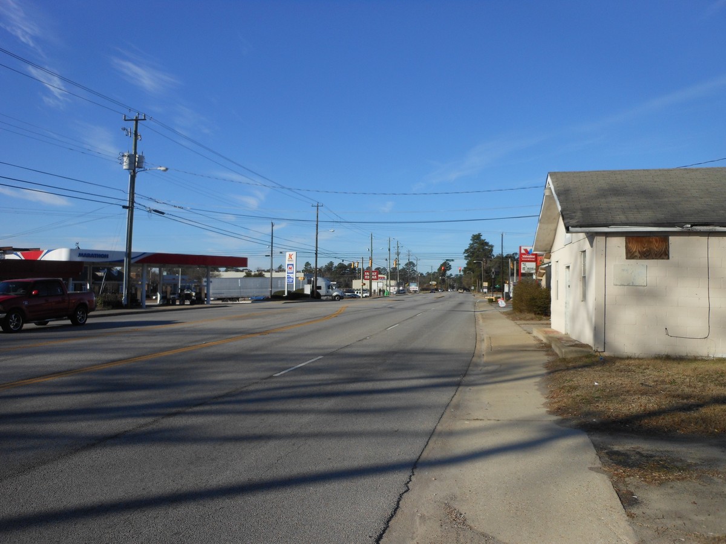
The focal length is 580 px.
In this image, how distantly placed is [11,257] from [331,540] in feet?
175

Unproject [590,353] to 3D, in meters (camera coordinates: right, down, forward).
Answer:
(5.30, 1.91, 13.61)

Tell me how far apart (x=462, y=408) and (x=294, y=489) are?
4583 millimetres

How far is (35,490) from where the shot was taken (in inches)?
205

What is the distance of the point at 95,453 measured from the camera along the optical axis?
6.34 meters

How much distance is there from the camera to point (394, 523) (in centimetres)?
476

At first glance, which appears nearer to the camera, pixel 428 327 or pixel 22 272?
pixel 428 327

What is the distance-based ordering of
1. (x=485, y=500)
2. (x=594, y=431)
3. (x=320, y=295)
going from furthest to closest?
(x=320, y=295), (x=594, y=431), (x=485, y=500)

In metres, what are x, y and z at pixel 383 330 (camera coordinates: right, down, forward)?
(0.82, 2.30, 22.92)

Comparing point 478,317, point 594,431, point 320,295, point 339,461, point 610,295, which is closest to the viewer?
point 339,461

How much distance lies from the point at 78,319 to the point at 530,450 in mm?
20932

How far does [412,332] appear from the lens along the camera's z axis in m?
22.6

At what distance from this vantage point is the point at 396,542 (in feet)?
14.5

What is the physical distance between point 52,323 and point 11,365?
14.1m

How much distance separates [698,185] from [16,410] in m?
16.2

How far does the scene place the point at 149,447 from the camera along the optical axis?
6.57 meters

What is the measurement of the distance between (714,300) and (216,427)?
1141 centimetres

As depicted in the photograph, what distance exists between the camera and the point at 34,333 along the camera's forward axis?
1912 centimetres

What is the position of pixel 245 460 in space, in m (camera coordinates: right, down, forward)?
(-1.24, 2.01, 6.19)

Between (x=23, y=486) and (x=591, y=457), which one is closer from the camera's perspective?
(x=23, y=486)

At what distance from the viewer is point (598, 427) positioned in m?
7.76

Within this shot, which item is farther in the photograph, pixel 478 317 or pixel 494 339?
pixel 478 317

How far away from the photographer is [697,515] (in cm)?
478
